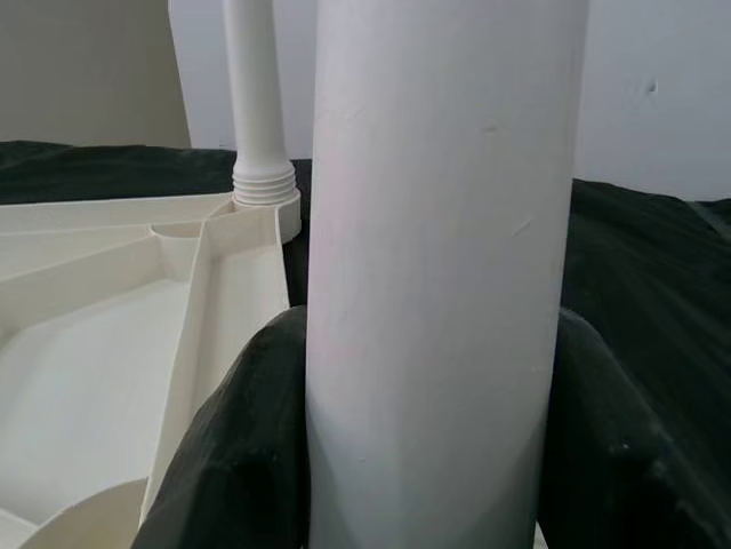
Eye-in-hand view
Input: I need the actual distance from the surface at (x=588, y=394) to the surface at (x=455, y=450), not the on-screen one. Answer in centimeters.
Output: Around 1.9 cm
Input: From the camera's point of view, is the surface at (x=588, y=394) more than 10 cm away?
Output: No
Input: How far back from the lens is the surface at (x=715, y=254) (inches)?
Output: Around 14.9 in
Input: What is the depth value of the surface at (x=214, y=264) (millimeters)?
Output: Around 353 mm
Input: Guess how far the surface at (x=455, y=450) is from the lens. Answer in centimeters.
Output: Around 6.0 cm
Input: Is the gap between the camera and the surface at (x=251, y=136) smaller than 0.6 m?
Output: Yes
